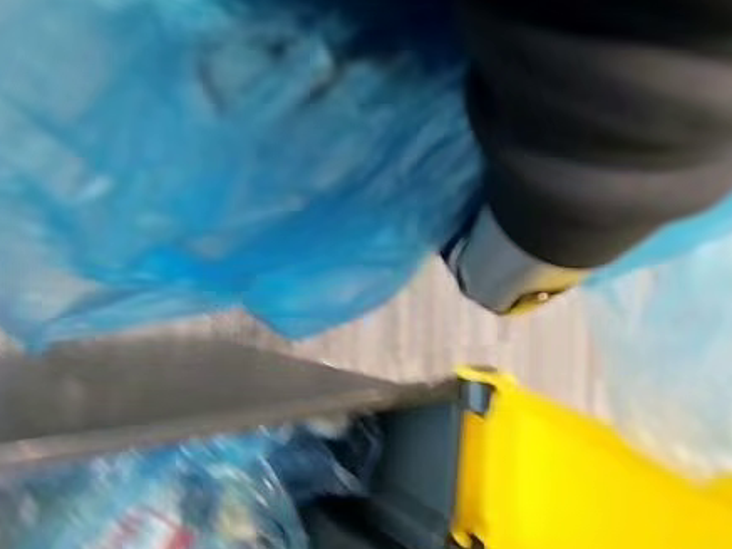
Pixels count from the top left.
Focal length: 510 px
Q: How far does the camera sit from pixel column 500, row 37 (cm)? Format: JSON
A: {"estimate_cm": 5.8}
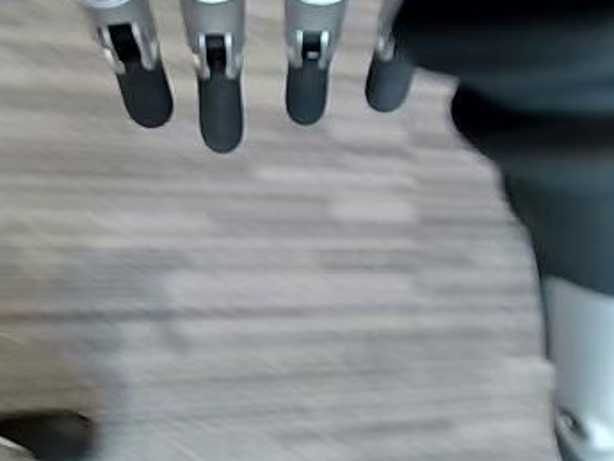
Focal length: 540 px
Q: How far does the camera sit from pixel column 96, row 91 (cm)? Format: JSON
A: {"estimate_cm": 57.6}
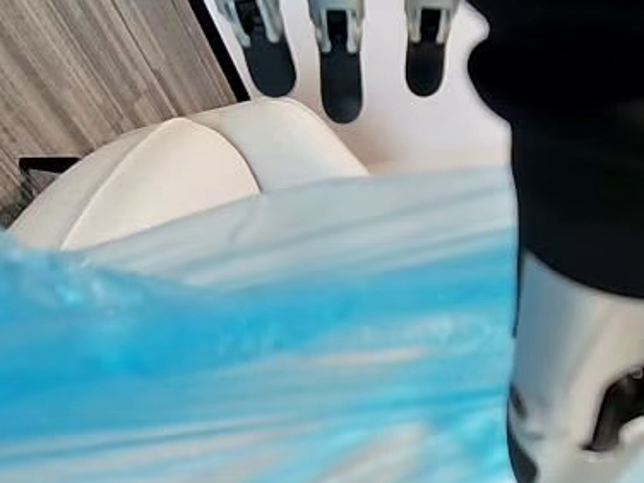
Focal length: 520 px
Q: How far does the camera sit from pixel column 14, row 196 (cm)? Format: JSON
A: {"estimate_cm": 99.7}
